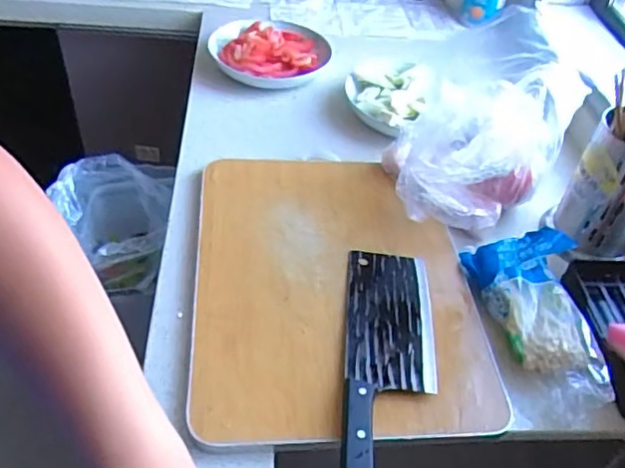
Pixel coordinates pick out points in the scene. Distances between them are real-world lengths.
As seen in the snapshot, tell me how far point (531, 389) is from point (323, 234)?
283 millimetres

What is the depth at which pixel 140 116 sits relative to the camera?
1323 mm

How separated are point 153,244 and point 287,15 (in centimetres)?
60.6

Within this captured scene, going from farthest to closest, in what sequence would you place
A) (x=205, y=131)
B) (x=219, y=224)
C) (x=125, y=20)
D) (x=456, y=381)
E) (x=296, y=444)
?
(x=125, y=20), (x=205, y=131), (x=219, y=224), (x=456, y=381), (x=296, y=444)

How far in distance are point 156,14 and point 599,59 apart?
35.04 inches

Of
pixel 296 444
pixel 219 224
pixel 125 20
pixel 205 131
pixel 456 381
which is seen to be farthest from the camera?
pixel 125 20

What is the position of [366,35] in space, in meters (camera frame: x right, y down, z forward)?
(0.102, -0.377, 1.152)

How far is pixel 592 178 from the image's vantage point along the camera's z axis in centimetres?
68.8

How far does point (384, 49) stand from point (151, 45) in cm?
44.6

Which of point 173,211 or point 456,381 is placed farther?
point 173,211

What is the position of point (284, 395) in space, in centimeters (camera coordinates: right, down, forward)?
(-2.5, 14.7, 55.1)

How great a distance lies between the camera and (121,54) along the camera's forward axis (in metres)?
1.205

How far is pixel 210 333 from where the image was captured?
0.598 m

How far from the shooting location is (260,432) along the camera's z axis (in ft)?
1.726

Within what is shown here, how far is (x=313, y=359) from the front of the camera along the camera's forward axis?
57.8 centimetres

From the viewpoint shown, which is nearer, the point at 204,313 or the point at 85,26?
the point at 204,313

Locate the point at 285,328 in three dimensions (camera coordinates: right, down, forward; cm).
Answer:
(-2.7, 9.3, 60.2)

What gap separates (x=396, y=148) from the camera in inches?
31.90

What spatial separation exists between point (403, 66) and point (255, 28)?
249mm

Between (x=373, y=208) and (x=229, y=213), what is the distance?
176 millimetres

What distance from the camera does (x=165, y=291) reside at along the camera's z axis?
63.8cm

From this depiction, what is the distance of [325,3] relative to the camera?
4.042 ft

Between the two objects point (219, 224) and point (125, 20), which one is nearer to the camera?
point (219, 224)
